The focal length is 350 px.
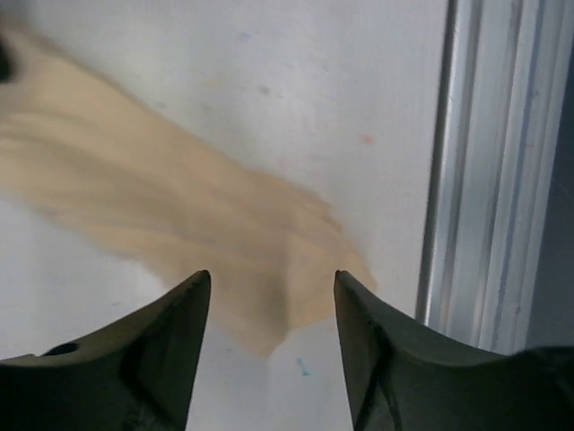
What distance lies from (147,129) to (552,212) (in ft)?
0.943

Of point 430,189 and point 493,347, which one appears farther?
point 493,347

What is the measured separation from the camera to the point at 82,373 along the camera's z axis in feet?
0.177

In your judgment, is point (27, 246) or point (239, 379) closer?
point (27, 246)

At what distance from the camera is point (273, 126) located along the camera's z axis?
0.213m

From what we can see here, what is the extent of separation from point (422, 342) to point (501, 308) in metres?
0.233

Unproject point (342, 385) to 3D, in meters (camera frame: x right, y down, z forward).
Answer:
(0.036, 0.122, 0.253)

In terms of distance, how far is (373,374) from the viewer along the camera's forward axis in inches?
3.28

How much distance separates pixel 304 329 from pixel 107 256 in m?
0.134

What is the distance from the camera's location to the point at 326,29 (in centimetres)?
21.0

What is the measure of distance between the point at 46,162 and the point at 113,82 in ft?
0.188

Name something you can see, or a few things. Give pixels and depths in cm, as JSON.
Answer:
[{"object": "rail", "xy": [484, 180], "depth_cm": 24.4}, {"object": "cloth", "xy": [179, 206], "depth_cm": 21.0}]

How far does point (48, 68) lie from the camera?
0.606ft

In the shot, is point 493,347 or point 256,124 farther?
point 493,347

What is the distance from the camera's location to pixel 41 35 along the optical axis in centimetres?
18.2

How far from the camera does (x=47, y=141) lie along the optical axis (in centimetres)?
18.9

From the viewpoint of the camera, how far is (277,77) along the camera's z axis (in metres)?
0.209

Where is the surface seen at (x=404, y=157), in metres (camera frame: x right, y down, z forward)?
(0.075, -0.041, 0.234)
